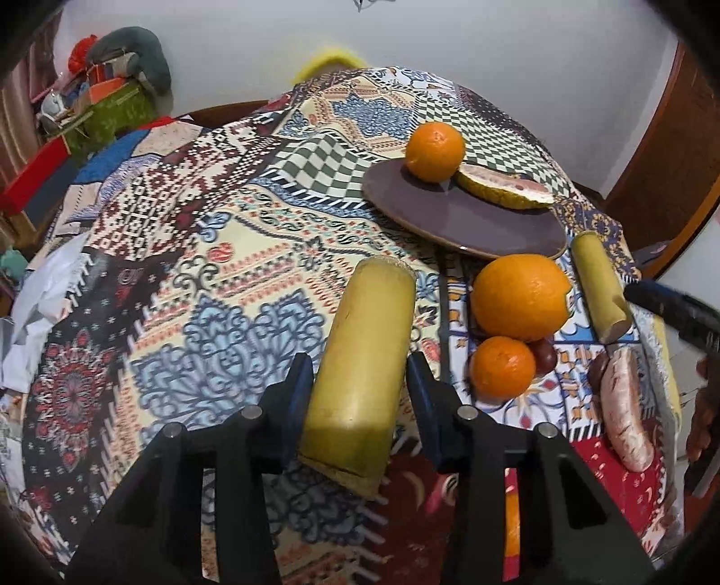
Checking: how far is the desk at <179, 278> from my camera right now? 134 mm
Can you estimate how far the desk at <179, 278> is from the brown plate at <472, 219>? 228 mm
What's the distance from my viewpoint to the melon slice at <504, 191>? 235 mm
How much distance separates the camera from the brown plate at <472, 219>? 224 mm
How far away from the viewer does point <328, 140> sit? 252 mm
